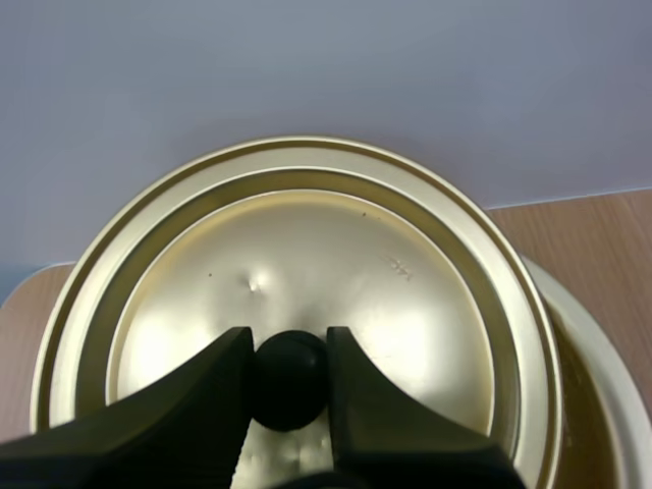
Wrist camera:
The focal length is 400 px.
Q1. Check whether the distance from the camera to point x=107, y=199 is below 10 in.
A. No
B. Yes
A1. B

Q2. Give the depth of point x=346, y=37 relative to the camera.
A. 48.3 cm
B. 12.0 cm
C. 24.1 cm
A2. B

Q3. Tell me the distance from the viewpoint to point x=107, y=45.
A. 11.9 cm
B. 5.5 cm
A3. A

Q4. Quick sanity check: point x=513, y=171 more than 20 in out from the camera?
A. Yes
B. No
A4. B

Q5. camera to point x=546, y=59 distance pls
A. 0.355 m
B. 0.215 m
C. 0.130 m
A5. C

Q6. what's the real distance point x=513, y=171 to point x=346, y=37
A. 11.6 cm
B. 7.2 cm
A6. A

